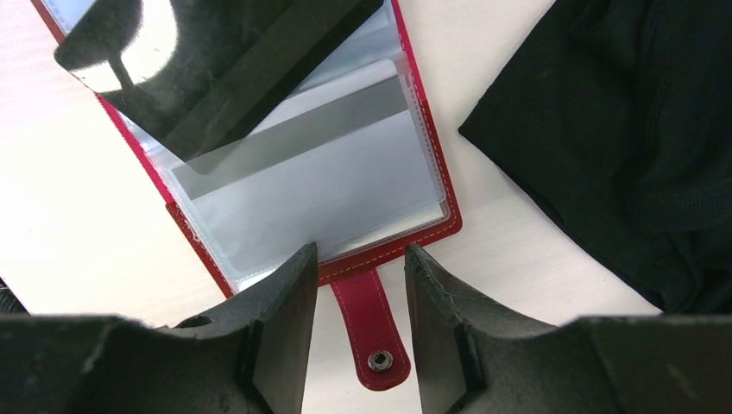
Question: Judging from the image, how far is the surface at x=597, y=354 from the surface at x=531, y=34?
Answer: ~13.7 centimeters

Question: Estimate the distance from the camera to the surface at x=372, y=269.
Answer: ~15.9 centimeters

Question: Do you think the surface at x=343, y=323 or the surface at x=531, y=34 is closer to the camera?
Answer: the surface at x=531, y=34

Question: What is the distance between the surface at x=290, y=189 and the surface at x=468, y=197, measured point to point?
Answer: ~7.6 centimeters

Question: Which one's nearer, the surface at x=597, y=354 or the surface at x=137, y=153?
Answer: the surface at x=597, y=354

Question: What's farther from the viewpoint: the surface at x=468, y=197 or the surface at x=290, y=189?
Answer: the surface at x=468, y=197

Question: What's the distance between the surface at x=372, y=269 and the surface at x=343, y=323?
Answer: ~3.3 centimeters

